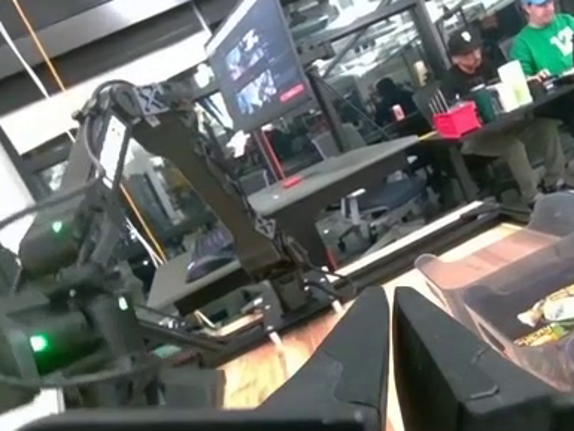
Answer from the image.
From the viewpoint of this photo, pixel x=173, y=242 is 12.0 ft away.
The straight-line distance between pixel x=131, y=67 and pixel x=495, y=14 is 8.8 ft.
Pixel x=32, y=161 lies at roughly 12.2 ft from the camera.
